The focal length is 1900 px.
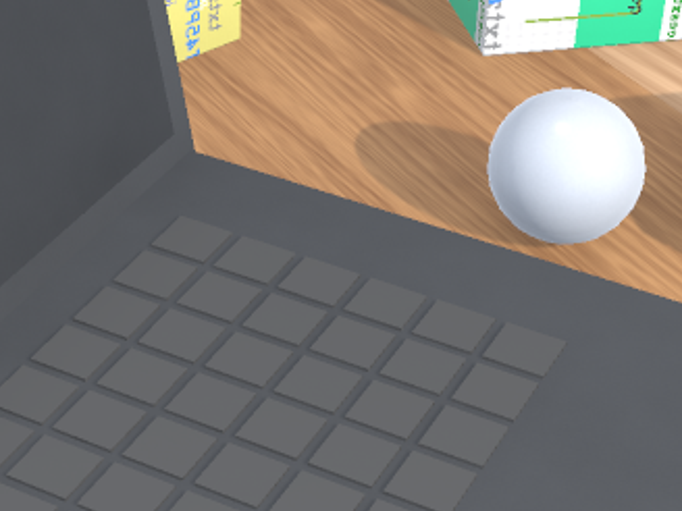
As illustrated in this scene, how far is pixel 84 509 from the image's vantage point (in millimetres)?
418

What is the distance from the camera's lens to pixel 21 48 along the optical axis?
18.38 inches

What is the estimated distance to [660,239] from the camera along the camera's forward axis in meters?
0.540

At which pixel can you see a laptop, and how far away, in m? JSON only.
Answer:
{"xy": [7, 341], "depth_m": 0.466}

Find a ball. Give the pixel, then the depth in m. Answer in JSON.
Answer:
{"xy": [566, 167], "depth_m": 0.507}

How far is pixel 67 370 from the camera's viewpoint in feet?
1.496
